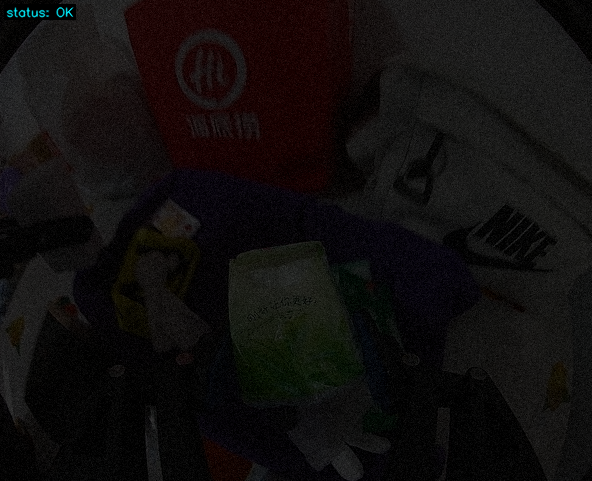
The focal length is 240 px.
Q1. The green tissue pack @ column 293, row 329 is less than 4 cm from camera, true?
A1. Nope.

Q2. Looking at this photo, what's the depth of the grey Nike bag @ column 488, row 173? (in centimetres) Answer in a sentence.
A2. The depth of the grey Nike bag @ column 488, row 173 is 13.9 cm.

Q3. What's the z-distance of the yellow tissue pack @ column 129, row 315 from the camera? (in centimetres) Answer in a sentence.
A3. From where the picture was taken, the yellow tissue pack @ column 129, row 315 is about 16.2 cm away.

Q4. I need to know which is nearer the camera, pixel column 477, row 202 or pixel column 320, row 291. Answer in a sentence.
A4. Of pixel column 477, row 202 and pixel column 320, row 291, the one in front from the camera's view is pixel column 320, row 291.

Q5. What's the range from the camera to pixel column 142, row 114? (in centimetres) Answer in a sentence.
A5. Measured from the camera, pixel column 142, row 114 is 26.0 cm away.

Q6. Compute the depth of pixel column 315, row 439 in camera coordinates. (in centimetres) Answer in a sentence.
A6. Relative to the camera, pixel column 315, row 439 sits at a depth of 11.0 cm.

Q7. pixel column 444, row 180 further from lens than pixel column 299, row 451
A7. Yep.

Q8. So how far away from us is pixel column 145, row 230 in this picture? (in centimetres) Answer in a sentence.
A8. In camera coordinates, pixel column 145, row 230 has a depth of 20.4 cm.

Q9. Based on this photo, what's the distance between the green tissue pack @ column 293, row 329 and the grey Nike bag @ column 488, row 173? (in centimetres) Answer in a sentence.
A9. A string stretched from the green tissue pack @ column 293, row 329 to the grey Nike bag @ column 488, row 173 would measure 18.3 cm.

